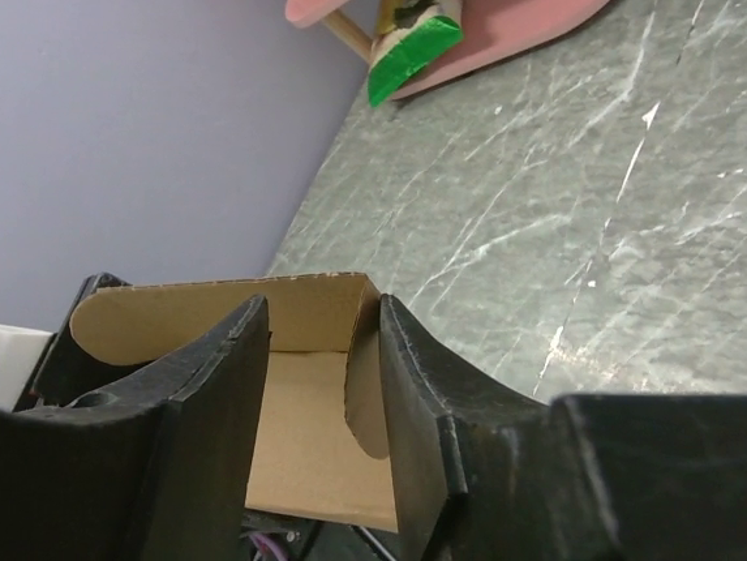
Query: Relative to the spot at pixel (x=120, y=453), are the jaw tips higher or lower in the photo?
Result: Higher.
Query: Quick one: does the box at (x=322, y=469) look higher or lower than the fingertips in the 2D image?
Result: Lower.
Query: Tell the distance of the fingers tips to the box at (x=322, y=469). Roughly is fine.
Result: 0.06 meters.
